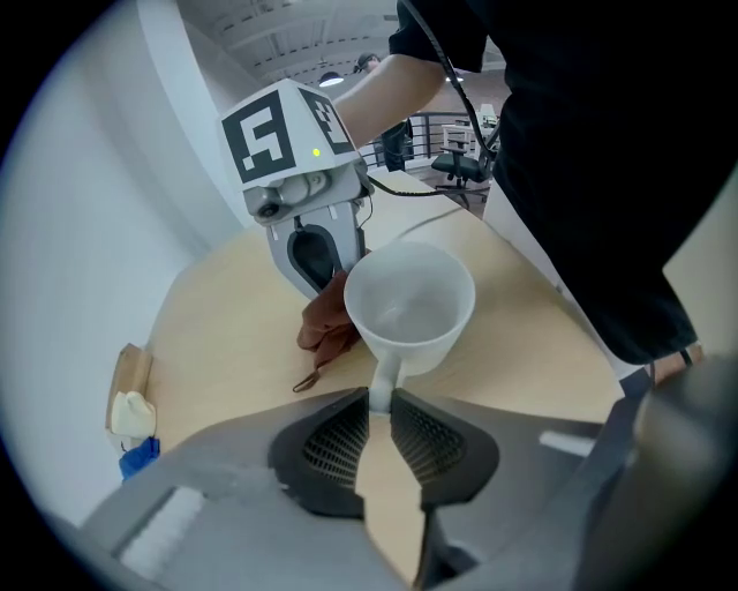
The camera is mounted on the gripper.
The camera is separated from point 246,327 by 0.25m.
The offset in depth of point 287,316 relative to point 276,158 is 0.16m.
Point 369,241 and point 532,328 differ in depth, and the closer of them is point 532,328.
The distance between the lens and point 217,342 is 0.24m.
Taking depth into account, point 532,328 and point 369,241 are 0.30m apart.
The distance separating point 276,158 and point 246,327 is roughly 0.26m.
